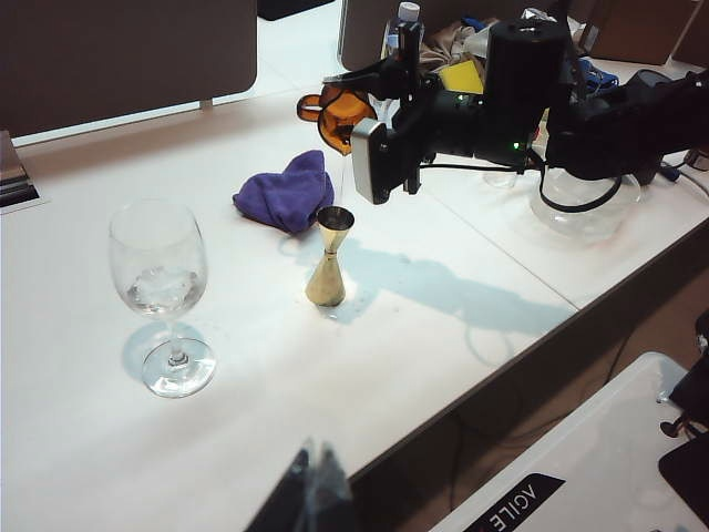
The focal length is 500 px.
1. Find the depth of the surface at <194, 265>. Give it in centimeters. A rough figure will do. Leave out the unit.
43
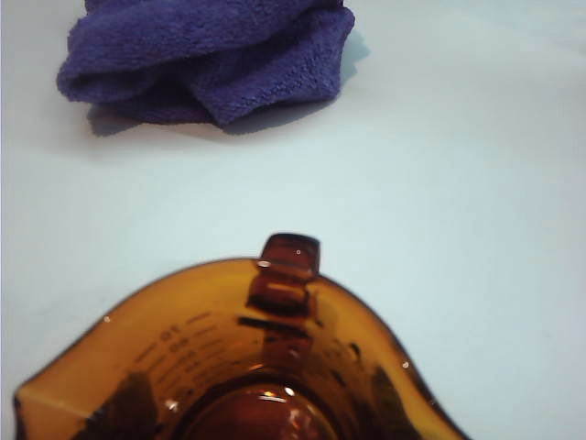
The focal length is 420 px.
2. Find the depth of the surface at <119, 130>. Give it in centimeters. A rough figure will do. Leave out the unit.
19
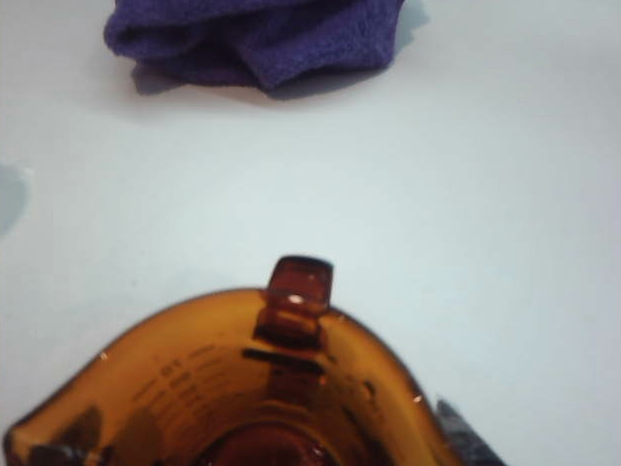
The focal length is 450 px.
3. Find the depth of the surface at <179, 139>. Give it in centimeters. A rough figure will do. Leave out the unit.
19
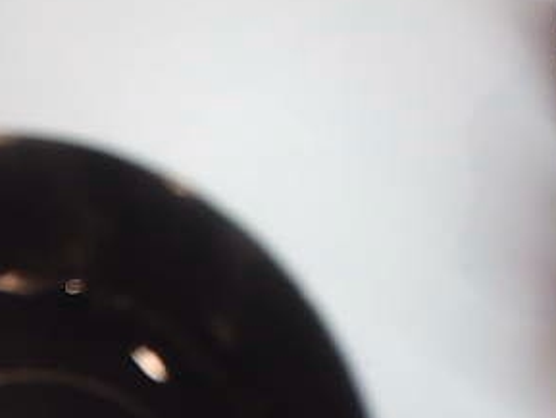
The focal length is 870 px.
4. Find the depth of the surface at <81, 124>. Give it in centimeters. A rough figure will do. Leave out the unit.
21
